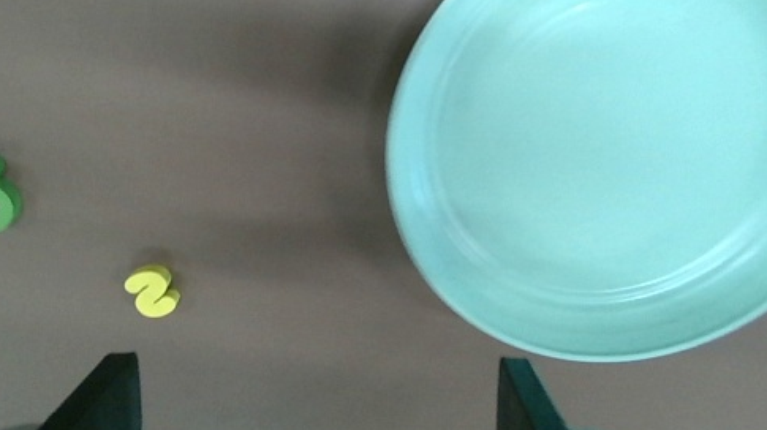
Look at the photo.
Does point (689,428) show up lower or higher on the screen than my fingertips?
lower

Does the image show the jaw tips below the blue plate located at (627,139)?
yes

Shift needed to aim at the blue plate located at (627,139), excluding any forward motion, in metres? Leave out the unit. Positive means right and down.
+0.124, -0.052

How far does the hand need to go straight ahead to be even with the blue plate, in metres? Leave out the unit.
0.105

